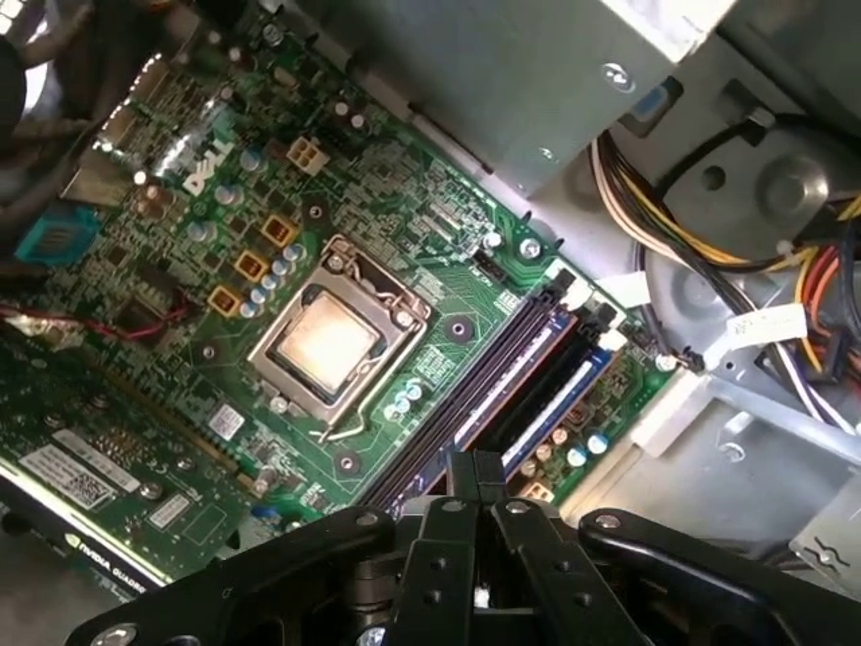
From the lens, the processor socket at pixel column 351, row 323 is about 21.6 cm away.
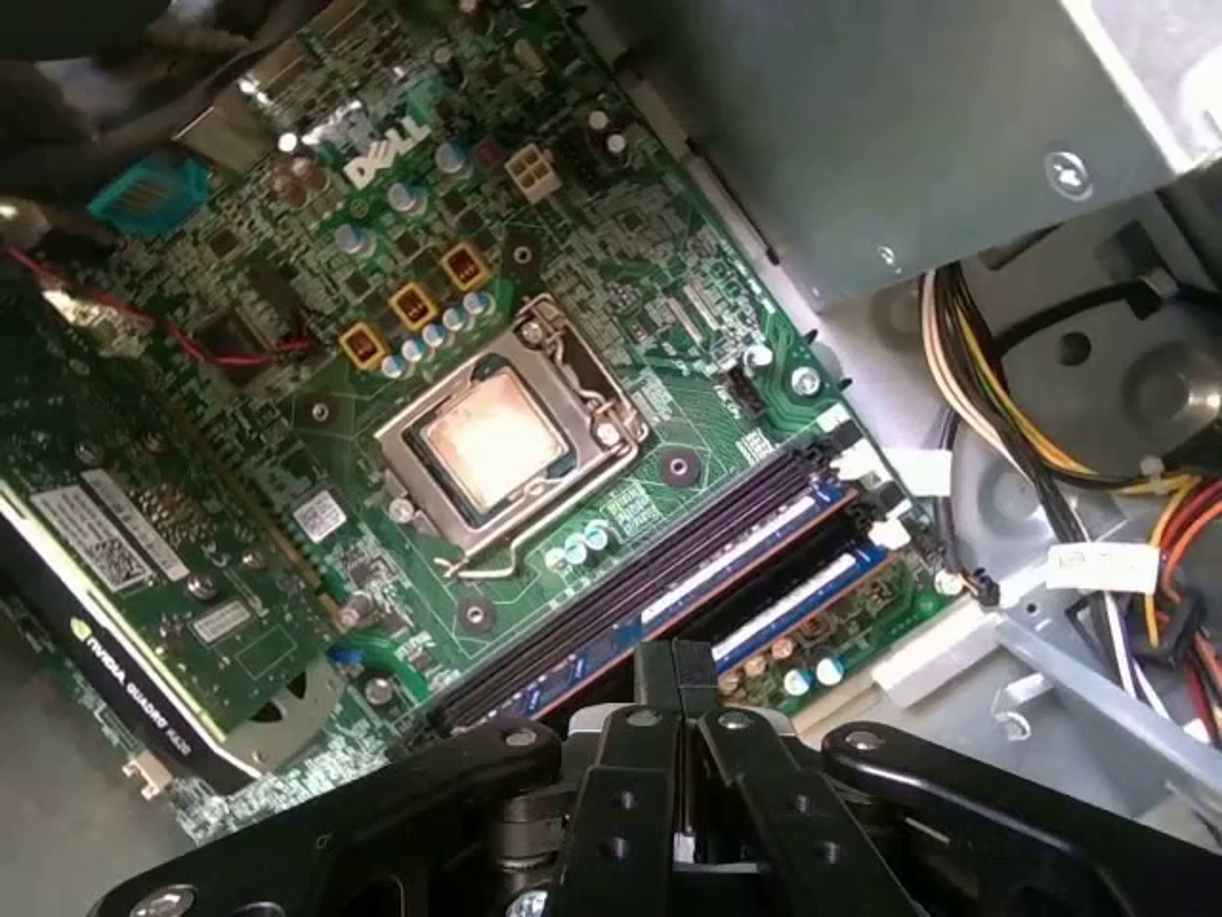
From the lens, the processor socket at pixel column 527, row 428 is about 21.4 cm away.
